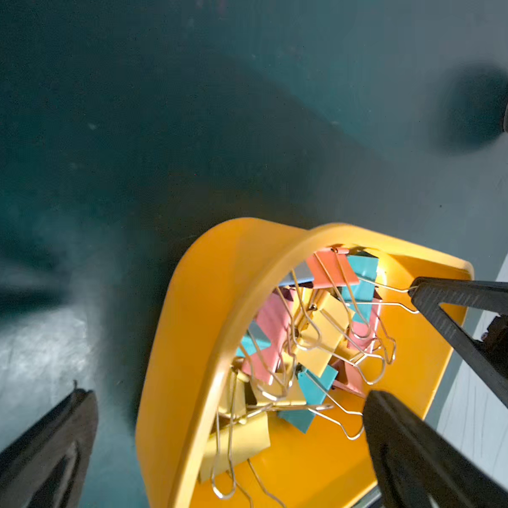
(1) how far is the teal clip located at x=363, y=269 away from the gripper tips
A rough figure will do. Tell me briefly.
Solution: 140 mm from the fingertips.
